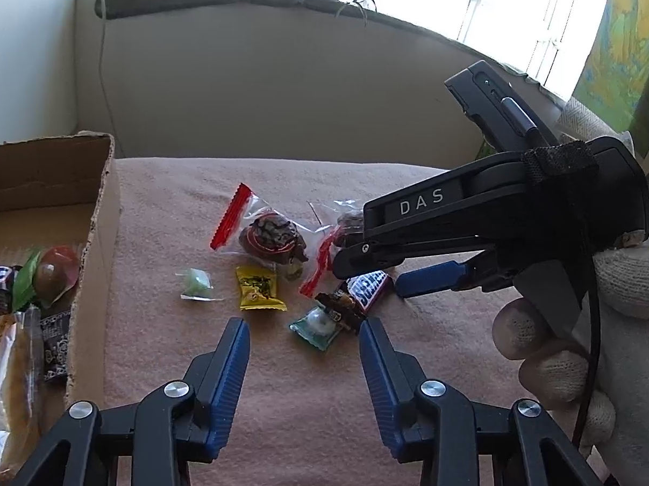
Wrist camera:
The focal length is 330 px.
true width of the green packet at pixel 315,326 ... 24 mm
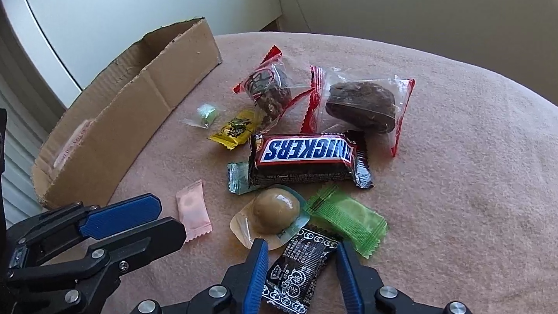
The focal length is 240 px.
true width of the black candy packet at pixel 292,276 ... 22 mm
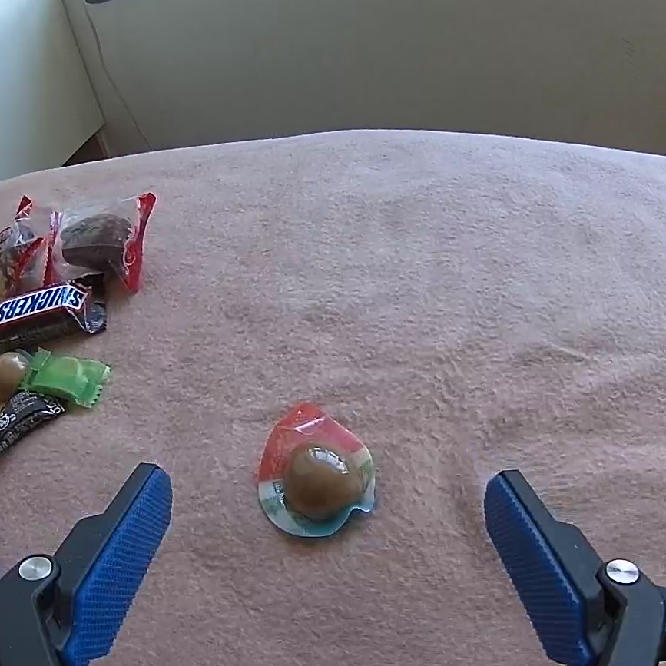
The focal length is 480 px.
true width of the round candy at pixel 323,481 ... 26 mm
